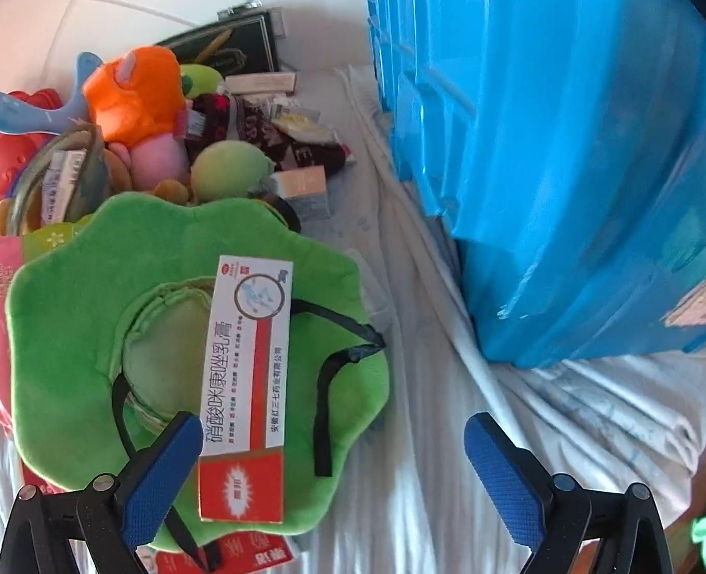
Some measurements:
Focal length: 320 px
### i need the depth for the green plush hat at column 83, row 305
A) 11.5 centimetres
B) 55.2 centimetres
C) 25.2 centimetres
A) 11.5 centimetres

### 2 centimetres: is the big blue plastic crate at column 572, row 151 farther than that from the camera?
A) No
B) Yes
B) Yes

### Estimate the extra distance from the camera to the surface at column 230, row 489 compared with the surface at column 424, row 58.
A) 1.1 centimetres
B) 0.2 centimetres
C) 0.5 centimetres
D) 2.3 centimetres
D) 2.3 centimetres

